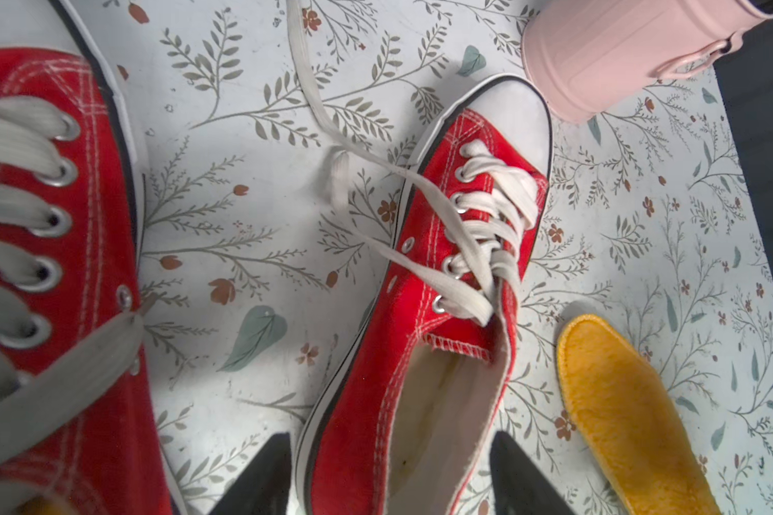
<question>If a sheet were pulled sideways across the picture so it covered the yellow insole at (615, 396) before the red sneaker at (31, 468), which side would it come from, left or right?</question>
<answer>Right.</answer>
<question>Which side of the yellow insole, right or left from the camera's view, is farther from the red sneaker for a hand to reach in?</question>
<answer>Right.</answer>
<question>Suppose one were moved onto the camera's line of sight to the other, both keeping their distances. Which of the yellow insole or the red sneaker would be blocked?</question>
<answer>The yellow insole.</answer>
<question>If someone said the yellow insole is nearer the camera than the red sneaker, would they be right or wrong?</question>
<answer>Wrong.</answer>
